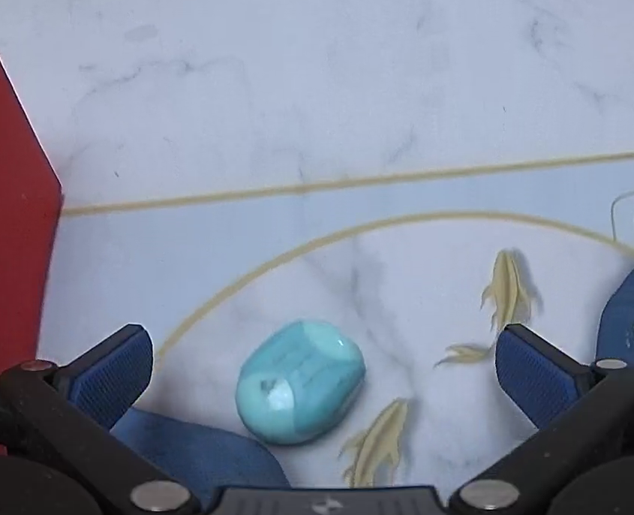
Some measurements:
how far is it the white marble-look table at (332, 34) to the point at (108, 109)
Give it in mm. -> 123 mm
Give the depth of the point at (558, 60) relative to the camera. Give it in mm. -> 262 mm
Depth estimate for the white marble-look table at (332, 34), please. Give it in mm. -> 280 mm
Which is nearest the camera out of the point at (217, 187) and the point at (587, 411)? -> the point at (587, 411)
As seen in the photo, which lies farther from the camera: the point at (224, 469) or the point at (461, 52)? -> the point at (461, 52)
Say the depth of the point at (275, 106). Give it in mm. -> 248 mm
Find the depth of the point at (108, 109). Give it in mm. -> 254 mm
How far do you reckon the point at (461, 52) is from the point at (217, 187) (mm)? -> 144 mm
